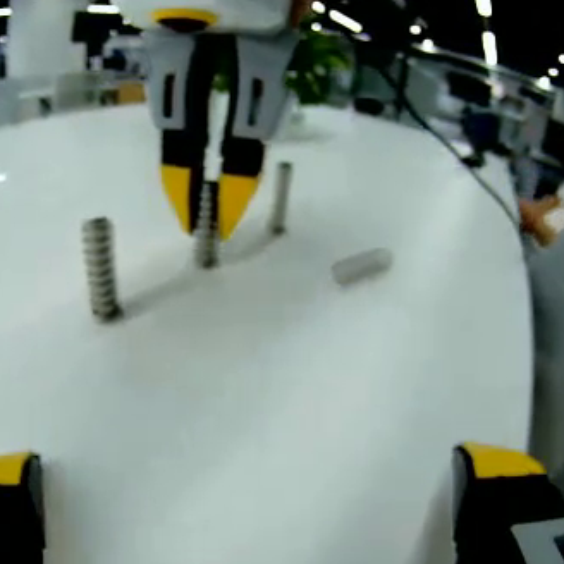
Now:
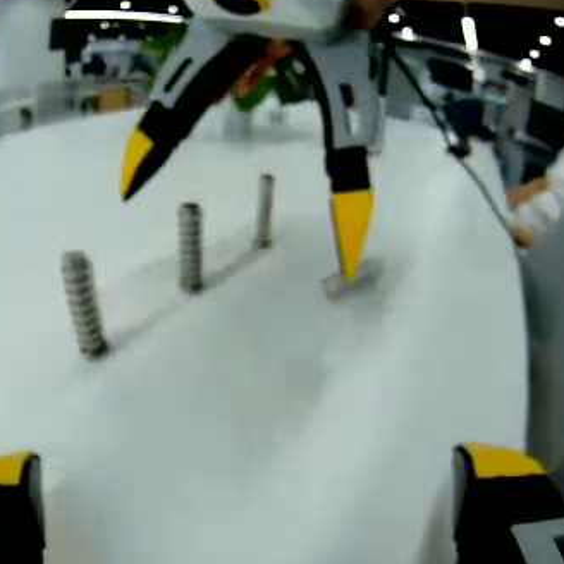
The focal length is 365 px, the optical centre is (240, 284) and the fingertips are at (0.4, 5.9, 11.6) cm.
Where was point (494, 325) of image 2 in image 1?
[500, 324]
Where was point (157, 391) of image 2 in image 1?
[167, 360]
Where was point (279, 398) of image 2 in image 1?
[286, 384]
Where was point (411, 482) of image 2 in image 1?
[412, 475]
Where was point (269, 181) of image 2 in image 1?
[287, 169]
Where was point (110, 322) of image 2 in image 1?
[125, 288]
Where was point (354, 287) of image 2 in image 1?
[364, 277]
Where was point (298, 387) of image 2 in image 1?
[305, 374]
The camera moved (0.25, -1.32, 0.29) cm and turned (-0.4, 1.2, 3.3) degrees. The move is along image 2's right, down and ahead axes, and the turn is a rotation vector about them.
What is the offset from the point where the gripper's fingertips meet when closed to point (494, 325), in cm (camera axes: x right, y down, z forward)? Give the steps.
Match in image 1: (500, 324)
Lens distortion: too large to triangulate
Depth: about 21.7 cm
Right of the camera: about 18.3 cm
Down from the camera: about 3.0 cm
Offset = (right, down, depth) - fingertips = (18.3, 3.0, 21.7) - (0.4, 5.9, 11.6) = (17.9, -2.9, 10.1) cm
Between the fingers? no
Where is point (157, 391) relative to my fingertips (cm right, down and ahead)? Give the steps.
Match in image 1: (167, 360)
Lens distortion: small
Without the rotation = (167, 360) rotated by (0.4, -1.2, -3.3) degrees = (164, 362)
Disparity in y = 362 - 391 = -29 px
Pixels from centre = 362 - 284 = 78 px
Depth = (focal length * move down - pixels from centre * move ahead) / disparity = (365 * (-1.32) - 78 * 0.29) / (-29) = (-481.8 - 22.62) / (-29) = -504.42 / (-29) = 17.4 cm
Right of the camera: about -4.2 cm
Down from the camera: about 5.3 cm
Offset = (right, down, depth) - fingertips = (-4.2, 5.3, 17.4) - (0.4, 5.9, 11.6) = (-4.6, -0.6, 5.8) cm
Between the fingers? no
